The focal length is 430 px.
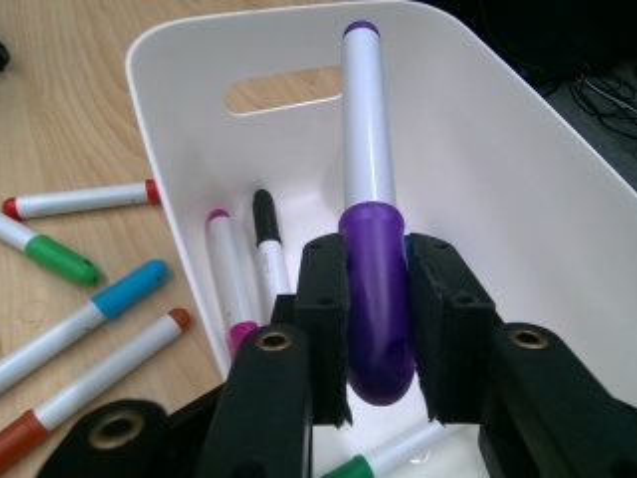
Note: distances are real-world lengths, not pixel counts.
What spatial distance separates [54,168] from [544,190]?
333mm

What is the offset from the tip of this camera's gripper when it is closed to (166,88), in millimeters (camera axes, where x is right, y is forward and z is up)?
(-89, 104, 81)

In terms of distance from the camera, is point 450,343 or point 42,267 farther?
point 42,267

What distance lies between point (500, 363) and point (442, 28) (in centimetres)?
23.1

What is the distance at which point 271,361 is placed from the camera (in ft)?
0.21

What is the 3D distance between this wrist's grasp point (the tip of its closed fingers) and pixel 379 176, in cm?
3.1

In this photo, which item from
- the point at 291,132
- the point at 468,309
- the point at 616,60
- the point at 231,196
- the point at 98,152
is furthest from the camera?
the point at 616,60

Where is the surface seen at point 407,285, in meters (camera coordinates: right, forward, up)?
(0.021, 0.099, -0.011)

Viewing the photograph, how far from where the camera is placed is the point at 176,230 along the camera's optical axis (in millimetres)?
141

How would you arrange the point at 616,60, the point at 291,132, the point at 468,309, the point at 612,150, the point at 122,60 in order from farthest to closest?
the point at 616,60 > the point at 612,150 > the point at 122,60 > the point at 291,132 > the point at 468,309

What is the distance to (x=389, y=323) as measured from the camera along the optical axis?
0.297 feet

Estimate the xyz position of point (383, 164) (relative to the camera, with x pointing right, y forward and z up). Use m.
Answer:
(0.020, 0.134, 0.023)

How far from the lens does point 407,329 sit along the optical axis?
91 millimetres

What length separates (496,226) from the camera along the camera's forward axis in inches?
10.07

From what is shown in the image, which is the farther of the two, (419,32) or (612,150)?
(612,150)

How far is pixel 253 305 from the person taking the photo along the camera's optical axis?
0.28m

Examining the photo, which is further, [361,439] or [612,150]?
[612,150]

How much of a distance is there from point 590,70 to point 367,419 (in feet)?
6.27

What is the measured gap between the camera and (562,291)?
0.23 m

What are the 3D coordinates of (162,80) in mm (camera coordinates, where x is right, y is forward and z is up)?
(-75, 210, 76)

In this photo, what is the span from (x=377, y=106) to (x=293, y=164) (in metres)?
0.16

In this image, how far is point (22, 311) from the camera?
0.27 m

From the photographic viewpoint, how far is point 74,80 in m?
0.38

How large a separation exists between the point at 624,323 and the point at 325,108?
0.21 metres

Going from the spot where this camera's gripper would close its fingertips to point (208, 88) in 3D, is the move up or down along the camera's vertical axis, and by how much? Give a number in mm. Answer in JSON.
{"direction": "up", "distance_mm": 87}

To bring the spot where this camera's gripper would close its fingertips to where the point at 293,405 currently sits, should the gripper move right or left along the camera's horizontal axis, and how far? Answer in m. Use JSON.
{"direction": "left", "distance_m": 0.018}

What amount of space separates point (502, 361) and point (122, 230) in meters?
0.29
